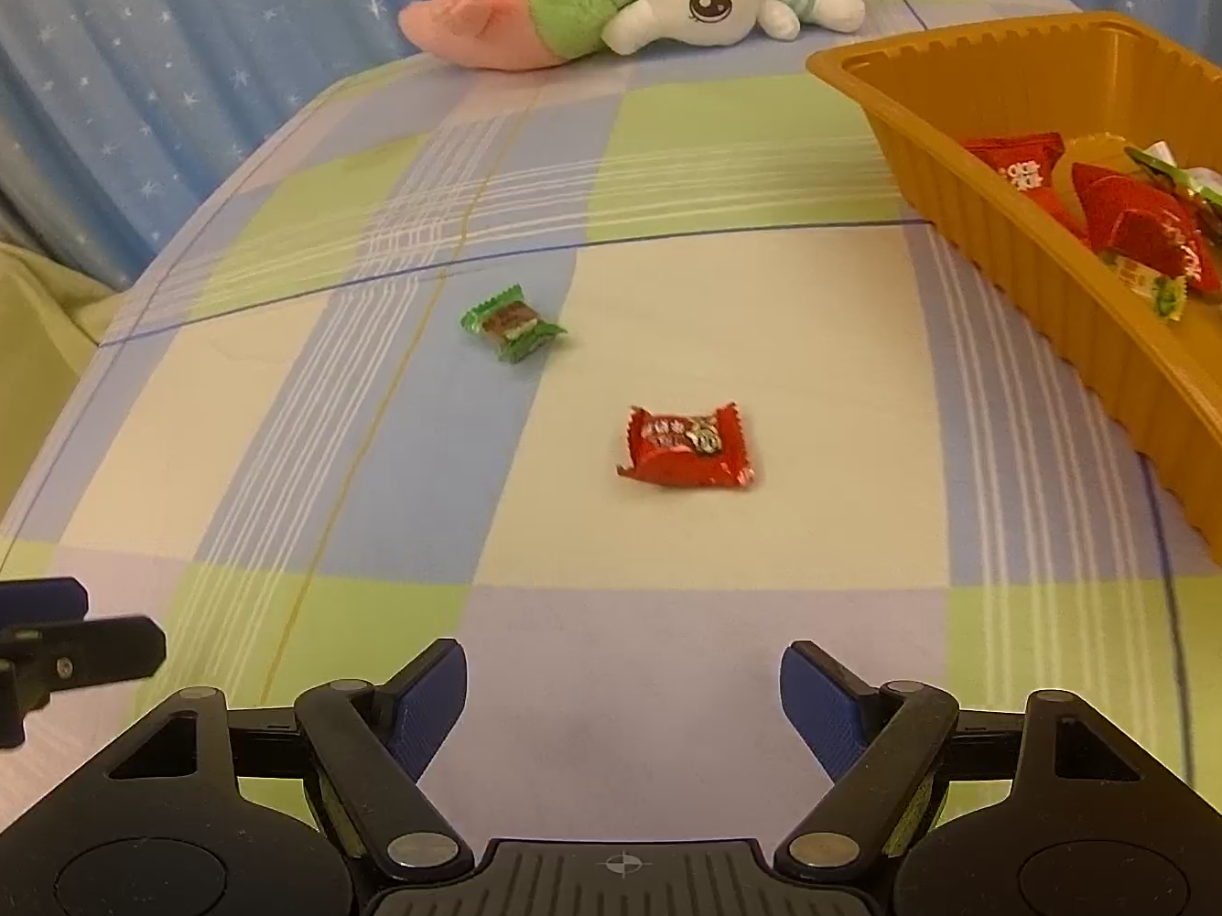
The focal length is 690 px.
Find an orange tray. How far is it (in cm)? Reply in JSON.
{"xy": [1099, 80], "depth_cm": 24.6}
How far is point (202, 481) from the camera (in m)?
0.289
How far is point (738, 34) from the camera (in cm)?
40.6
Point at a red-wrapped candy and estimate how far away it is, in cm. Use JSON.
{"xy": [672, 452], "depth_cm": 20.8}
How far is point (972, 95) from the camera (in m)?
0.247
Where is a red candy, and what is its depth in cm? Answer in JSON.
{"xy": [1135, 220], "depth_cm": 19.1}
